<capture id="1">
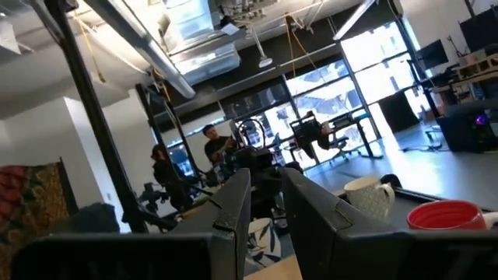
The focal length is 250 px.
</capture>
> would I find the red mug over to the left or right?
Right.
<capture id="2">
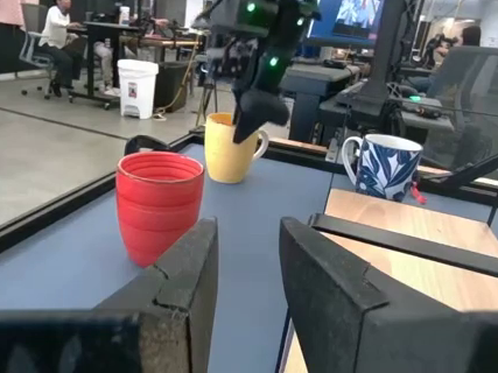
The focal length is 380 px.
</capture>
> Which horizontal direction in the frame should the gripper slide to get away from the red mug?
Right.
